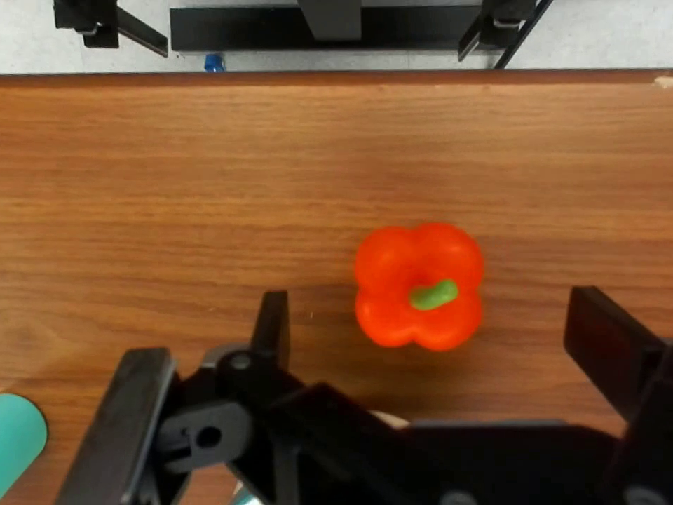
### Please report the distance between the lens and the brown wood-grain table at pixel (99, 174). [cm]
Roughly 23.7 cm from the viewpoint.

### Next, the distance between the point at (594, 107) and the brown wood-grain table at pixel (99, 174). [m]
~0.220 m

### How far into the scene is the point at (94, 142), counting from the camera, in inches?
Its depth is about 9.3 in.

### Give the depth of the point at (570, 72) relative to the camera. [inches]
I'd estimate 8.7 in.

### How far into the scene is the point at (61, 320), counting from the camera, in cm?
I'd say 25.1 cm.

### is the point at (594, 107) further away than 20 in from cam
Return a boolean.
false

